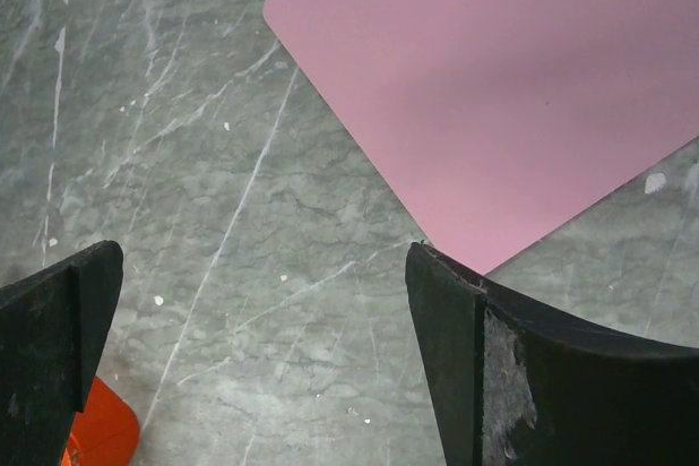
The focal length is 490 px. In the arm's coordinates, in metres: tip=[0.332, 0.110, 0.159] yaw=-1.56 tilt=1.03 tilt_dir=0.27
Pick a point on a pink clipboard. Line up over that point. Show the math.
Pink clipboard: pixel (524, 52)
Going straight down, the gripper lands at: (376, 248)
Offset right in the picture: about 0.083 m
Offset up in the picture: about 0.104 m
Picture right, in the arm's axes = (cos(yaw), sin(yaw)) = (cos(-1.56), sin(-1.56)) = (0.011, -1.000)
Picture up, in the arm's axes = (-sin(yaw), cos(yaw)) = (1.000, 0.011)
Move = offset right * picture right + offset up * picture up = 0.083 * (0.011, -1.000) + 0.104 * (1.000, 0.011) = (0.105, -0.082) m
New position = tip + move = (0.332, 0.110) + (0.105, -0.082) = (0.437, 0.028) m
Distance to move = sqrt(0.105^2 + (-0.082)^2) = 0.133 m
Already lined up (within 0.02 m)? 0.133 >= 0.02, so no
